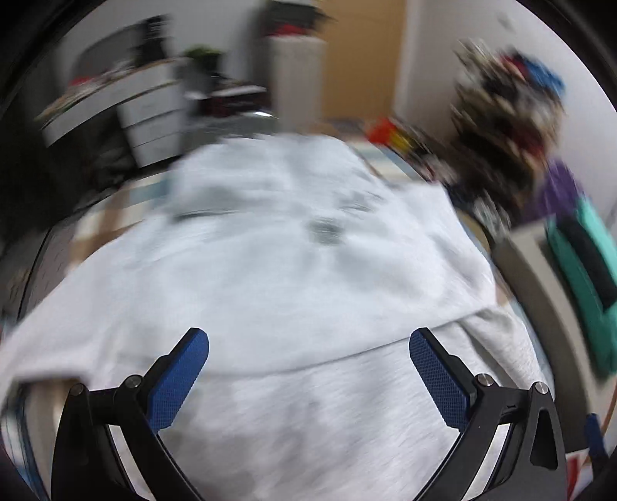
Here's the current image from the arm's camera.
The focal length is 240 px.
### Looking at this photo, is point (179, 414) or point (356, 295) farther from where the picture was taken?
point (356, 295)

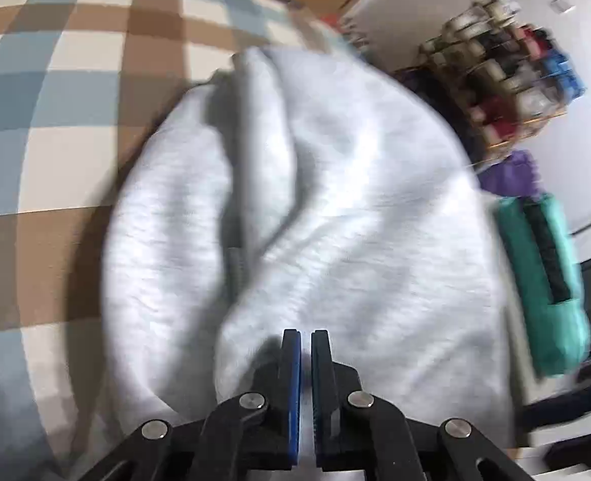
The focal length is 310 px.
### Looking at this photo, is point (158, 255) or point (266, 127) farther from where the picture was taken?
point (266, 127)

